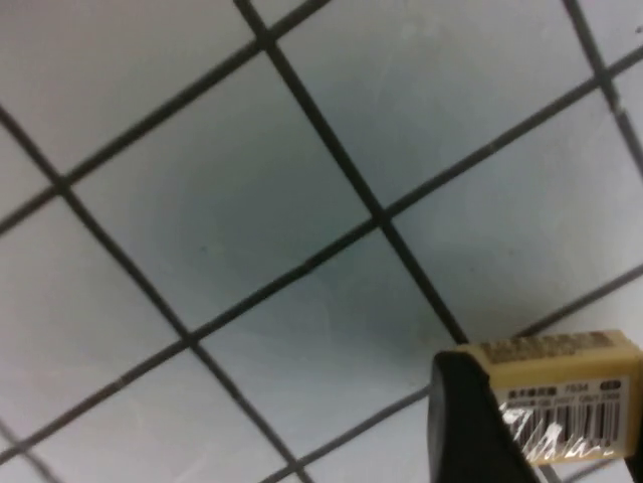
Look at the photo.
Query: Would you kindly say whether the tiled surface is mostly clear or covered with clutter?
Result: The tiled surface is mostly clear.
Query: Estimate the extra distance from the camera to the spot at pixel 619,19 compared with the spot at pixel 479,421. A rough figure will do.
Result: Something like 36mm.
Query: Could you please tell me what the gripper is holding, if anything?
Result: A small orange-tan box-like item
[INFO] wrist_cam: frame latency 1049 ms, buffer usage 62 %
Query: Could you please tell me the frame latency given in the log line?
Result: The frame latency in the log line is 1049 ms.
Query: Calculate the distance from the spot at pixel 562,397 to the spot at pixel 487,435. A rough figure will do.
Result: 39mm or so.
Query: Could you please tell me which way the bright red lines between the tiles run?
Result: The lines between the tiles are dark grey or black rather than bright red, and they run diagonally across the photo.
